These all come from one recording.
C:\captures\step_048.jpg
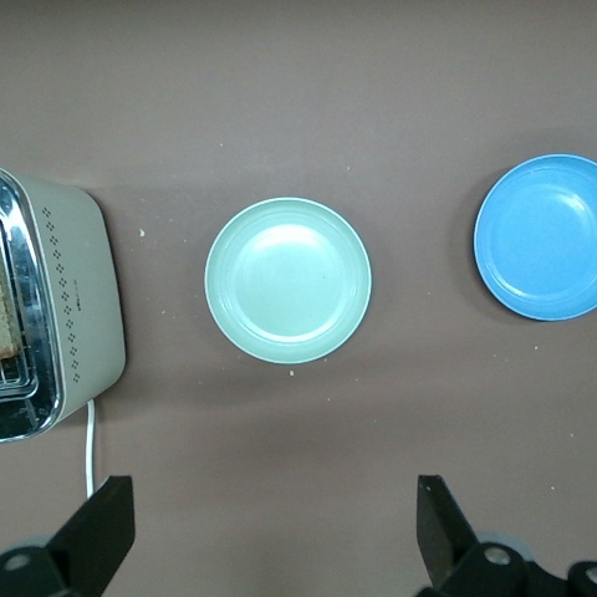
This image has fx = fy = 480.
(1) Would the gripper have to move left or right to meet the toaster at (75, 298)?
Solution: left
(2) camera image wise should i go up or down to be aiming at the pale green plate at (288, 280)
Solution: up
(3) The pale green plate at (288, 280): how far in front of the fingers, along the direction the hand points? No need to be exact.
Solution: about 430 mm
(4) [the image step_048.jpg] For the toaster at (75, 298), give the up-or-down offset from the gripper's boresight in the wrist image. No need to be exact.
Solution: up 40 mm
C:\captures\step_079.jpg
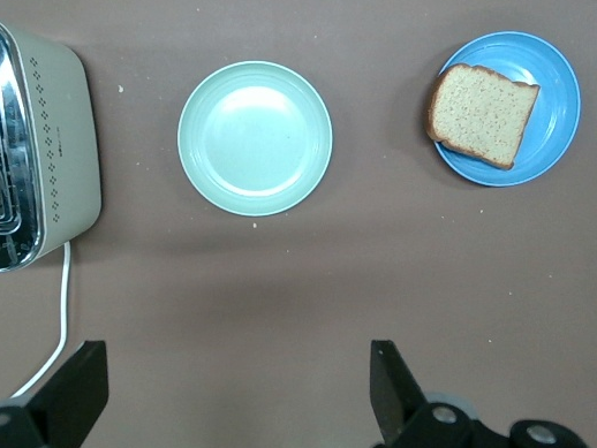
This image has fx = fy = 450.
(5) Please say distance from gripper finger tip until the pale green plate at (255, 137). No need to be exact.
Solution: about 439 mm
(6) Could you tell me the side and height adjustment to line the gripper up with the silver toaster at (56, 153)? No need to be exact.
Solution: left 210 mm, up 64 mm
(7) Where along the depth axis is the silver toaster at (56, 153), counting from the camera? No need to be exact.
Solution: about 463 mm
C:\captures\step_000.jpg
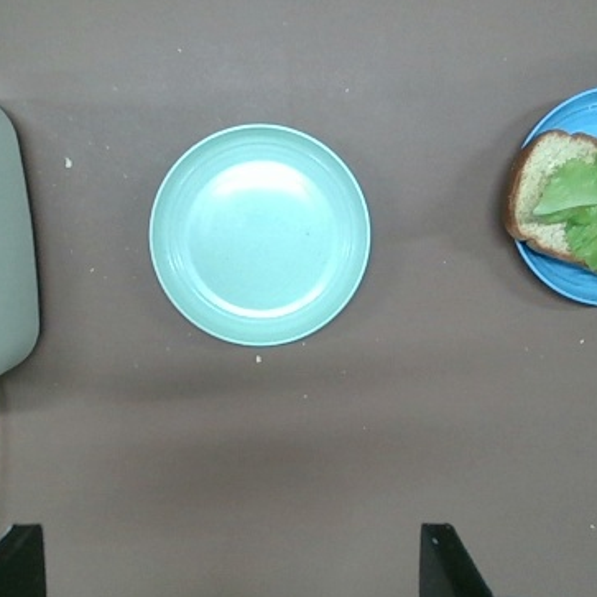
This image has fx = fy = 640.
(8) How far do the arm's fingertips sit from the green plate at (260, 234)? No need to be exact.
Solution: about 438 mm
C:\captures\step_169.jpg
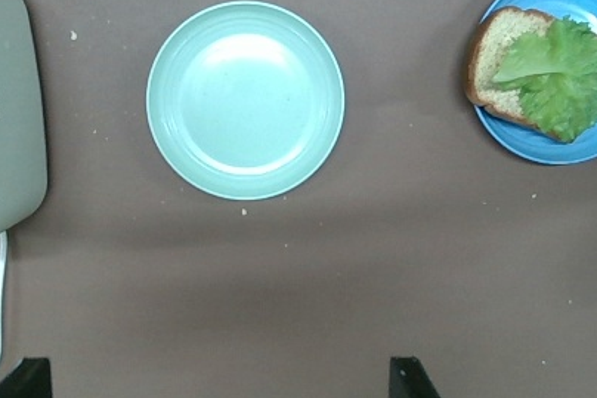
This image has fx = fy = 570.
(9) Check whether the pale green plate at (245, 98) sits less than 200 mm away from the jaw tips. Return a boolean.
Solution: false
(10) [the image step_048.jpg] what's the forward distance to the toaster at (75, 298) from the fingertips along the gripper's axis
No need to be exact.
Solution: about 308 mm
